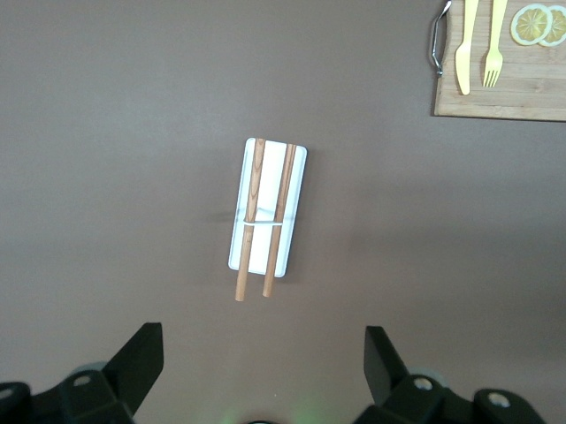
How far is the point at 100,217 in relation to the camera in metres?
0.625

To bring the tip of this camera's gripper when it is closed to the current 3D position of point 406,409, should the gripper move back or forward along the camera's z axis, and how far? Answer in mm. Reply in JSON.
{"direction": "back", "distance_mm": 72}

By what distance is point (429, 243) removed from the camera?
0.621 meters

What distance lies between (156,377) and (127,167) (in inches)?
21.17

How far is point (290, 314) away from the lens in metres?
0.653

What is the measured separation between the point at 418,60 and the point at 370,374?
1.855 feet

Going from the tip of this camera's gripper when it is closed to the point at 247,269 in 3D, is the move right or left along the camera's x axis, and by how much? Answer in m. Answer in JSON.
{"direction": "left", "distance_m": 0.047}

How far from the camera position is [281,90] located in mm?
577

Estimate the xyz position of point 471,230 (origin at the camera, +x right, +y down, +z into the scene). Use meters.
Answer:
(0.336, 0.027, 0.615)

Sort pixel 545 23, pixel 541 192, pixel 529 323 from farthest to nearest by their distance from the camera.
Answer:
pixel 529 323 > pixel 541 192 > pixel 545 23

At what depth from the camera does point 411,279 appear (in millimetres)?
635

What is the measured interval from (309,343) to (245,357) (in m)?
0.129

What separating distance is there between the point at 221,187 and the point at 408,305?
41.0 centimetres

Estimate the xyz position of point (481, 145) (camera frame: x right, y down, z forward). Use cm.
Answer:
(33.7, -12.2, 58.7)

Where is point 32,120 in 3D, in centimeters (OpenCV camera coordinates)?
(-44.3, -16.7, 59.4)

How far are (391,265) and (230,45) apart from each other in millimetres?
476

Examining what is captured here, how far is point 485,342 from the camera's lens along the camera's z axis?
0.654 m

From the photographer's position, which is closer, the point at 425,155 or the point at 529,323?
the point at 425,155

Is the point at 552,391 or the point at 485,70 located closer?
the point at 485,70

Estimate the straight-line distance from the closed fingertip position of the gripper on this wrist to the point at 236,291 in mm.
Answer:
356

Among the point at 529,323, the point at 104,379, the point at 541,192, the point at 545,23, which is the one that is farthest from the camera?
the point at 529,323

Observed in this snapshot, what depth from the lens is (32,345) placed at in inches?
26.61

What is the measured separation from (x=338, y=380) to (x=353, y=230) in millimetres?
305

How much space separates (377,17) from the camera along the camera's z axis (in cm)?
55.3

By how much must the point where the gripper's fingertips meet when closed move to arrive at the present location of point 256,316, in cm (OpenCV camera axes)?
(-4.7, 13.1, 49.2)

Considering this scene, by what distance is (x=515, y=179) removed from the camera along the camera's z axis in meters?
0.596

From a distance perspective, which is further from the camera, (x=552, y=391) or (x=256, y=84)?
(x=552, y=391)
